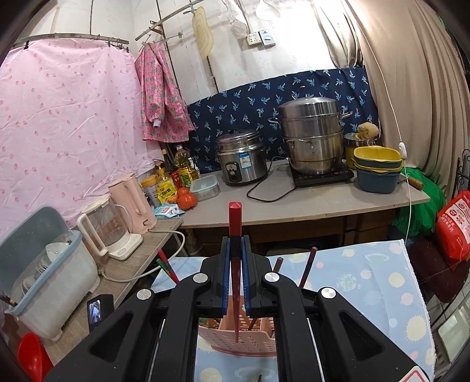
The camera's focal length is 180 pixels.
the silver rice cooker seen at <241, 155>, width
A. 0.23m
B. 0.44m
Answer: A
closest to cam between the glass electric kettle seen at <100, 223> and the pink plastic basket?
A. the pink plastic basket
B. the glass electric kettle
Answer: A
